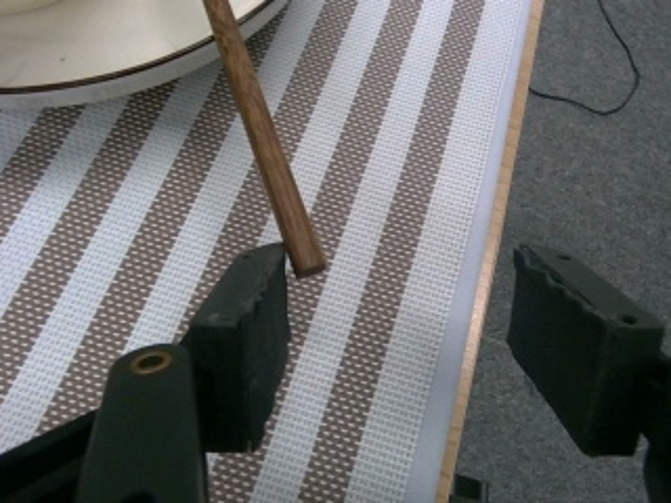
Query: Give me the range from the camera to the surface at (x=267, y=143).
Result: 93 millimetres
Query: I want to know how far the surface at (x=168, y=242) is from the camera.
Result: 135 millimetres
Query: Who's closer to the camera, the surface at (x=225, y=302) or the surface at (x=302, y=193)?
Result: The surface at (x=225, y=302)
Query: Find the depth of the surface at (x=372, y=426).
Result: 121 millimetres
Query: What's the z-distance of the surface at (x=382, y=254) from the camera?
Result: 137 millimetres
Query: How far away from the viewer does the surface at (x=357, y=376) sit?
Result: 125 millimetres
